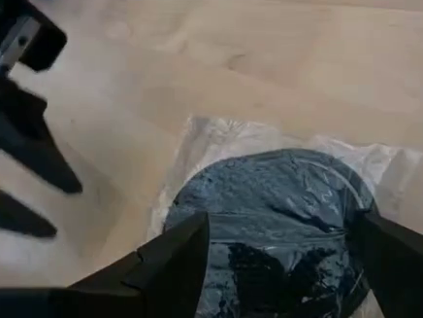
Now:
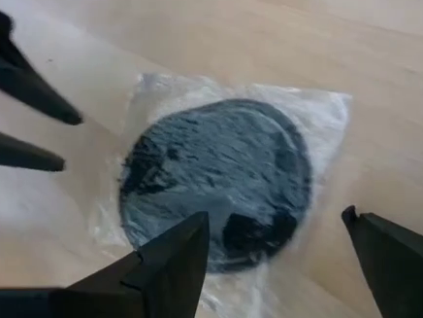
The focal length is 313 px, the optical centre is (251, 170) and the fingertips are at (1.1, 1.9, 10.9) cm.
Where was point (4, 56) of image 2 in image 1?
[31, 134]
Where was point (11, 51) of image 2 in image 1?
[40, 127]
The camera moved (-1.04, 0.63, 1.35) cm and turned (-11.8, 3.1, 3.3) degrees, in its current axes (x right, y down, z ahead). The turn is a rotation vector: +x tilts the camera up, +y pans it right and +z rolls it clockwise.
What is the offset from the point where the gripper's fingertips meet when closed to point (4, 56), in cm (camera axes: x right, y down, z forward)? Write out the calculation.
Match in image 1: (31, 134)
Lens distortion: small
With the camera's turn undone = (31, 134) rotated by (11.8, -3.1, -3.3) degrees = (-10, 78)
Disparity in y = 78 - 56 = 22 px
Pixels from centre = 78 - 170 = -92 px
Depth = (focal length × move down - pixels from centre × move ahead) / disparity = (313 × 0.63 - (-92) × 1.35) / 22 = (197.19 - (-124.2)) / 22 = 321.39 / 22 = 14.6 cm
Right of the camera ≈ -11.7 cm
Down from the camera ≈ -5.4 cm
Offset = (right, down, depth) - fingertips = (-11.7, -5.4, 14.6) - (1.1, 1.9, 10.9) = (-12.8, -7.3, 3.7) cm
If I closed now, would that point be between the fingertips? no
